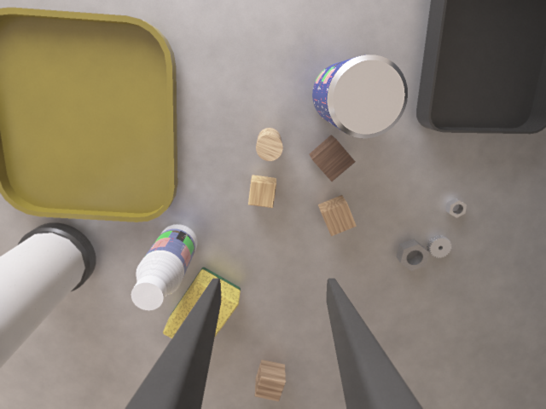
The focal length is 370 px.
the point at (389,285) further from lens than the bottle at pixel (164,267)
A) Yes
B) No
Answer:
A
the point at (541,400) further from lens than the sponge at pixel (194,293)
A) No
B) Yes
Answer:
B
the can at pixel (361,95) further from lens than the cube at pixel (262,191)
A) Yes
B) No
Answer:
B
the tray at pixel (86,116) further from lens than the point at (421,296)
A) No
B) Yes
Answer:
A
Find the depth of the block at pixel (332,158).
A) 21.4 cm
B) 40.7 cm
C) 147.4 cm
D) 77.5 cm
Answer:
B
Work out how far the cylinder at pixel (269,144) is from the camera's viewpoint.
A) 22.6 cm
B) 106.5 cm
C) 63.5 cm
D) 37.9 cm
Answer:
D
